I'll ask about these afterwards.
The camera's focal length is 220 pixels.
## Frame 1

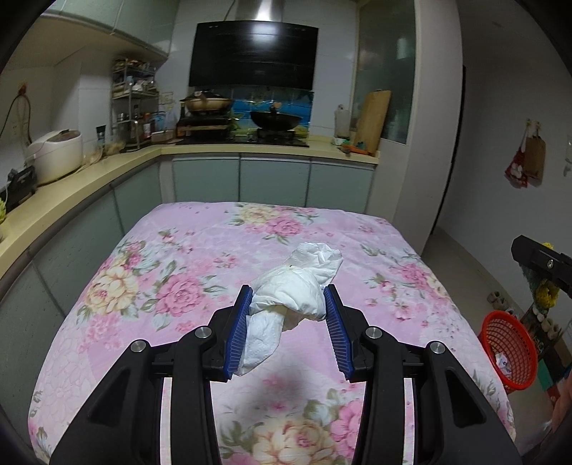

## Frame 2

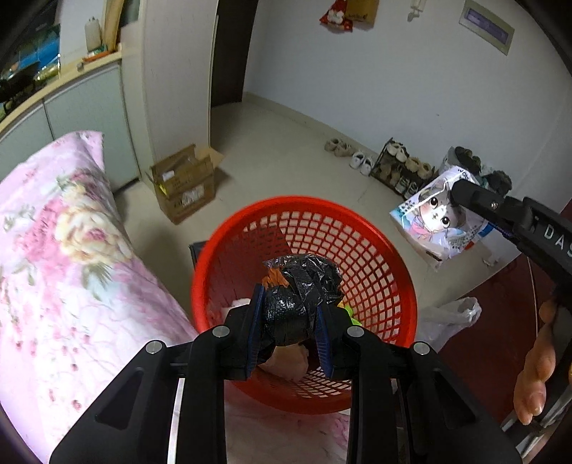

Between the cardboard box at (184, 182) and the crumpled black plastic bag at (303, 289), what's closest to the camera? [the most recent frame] crumpled black plastic bag
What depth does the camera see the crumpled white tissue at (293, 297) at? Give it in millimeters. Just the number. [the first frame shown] 102
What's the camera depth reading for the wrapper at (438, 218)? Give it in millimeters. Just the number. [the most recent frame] 123
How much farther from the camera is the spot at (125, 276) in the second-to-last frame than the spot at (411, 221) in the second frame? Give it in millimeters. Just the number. 165
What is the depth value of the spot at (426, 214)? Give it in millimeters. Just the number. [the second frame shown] 127
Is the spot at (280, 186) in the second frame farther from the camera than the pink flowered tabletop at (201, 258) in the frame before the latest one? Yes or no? yes
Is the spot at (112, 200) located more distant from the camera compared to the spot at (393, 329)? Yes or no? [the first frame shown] yes
